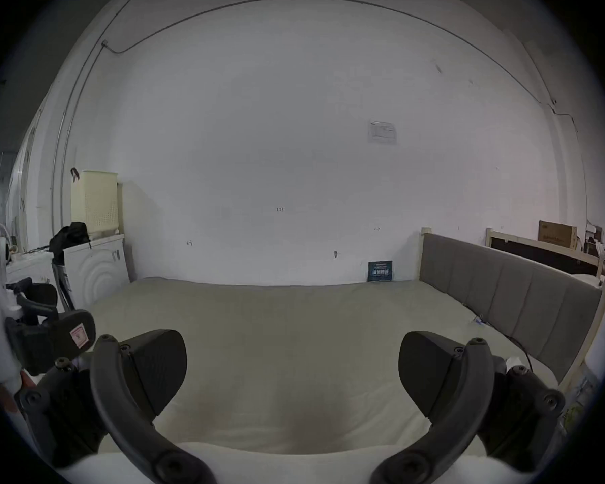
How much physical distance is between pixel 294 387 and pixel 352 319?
40.4cm

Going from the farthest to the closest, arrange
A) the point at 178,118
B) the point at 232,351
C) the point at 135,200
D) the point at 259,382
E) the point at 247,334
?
1. the point at 135,200
2. the point at 178,118
3. the point at 247,334
4. the point at 232,351
5. the point at 259,382

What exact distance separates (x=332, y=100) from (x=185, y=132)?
1027 millimetres

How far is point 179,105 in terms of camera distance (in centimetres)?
97.0

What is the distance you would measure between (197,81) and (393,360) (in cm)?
193.5

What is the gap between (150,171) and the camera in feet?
3.467

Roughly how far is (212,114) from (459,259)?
1696 mm

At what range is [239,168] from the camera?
108.3 cm

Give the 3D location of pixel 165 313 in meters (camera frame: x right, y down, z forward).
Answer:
(-0.641, 0.344, 0.710)

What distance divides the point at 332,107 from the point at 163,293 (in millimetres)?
1559

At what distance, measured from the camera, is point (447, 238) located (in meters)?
0.870

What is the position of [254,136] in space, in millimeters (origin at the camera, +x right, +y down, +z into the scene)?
(-296, -655, 1051)

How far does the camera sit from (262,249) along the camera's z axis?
45.95 inches

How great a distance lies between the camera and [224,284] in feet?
3.847

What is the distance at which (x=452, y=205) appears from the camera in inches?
44.84

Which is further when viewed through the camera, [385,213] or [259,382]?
[385,213]

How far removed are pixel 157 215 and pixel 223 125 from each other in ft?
2.596

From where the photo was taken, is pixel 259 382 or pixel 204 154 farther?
pixel 204 154

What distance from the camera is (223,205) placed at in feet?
3.668

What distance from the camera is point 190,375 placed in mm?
407

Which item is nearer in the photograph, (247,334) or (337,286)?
(247,334)

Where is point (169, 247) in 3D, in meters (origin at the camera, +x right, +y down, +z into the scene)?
(-0.946, 0.044, 1.153)

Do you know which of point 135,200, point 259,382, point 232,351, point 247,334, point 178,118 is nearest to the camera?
point 259,382
